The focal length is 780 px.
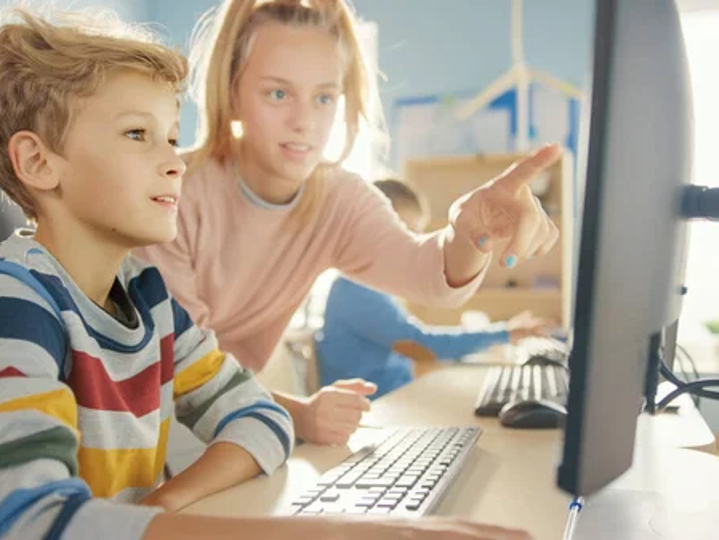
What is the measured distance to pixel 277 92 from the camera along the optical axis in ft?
3.57

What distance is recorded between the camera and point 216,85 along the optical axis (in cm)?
114

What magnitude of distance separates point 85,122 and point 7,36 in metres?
0.13

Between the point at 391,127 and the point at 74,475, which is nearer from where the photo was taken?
the point at 74,475

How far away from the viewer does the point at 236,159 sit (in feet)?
3.87

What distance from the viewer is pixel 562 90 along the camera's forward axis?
410 cm

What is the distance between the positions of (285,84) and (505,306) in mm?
2933

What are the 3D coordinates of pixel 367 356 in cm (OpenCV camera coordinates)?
(2, 27, 239)

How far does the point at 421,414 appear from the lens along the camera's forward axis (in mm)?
1176

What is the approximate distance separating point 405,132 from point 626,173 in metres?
4.10

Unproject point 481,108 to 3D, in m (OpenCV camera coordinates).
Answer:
(0.66, -0.88, 4.25)

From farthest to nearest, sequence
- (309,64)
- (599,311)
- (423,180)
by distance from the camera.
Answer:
(423,180) → (309,64) → (599,311)

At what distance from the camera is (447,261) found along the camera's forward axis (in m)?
1.04

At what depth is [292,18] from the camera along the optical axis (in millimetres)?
1122

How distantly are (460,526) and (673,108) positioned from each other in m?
0.28

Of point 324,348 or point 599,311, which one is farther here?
point 324,348

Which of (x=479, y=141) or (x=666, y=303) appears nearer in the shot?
(x=666, y=303)

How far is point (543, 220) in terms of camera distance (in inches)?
31.9

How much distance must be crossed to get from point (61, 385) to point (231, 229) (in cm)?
64

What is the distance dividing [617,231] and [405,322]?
6.51ft

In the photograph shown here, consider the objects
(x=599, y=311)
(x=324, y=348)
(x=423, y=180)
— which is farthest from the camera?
(x=423, y=180)

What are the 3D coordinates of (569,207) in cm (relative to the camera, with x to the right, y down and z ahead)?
(98, -29, 367)

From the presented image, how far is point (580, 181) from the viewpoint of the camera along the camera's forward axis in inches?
15.1
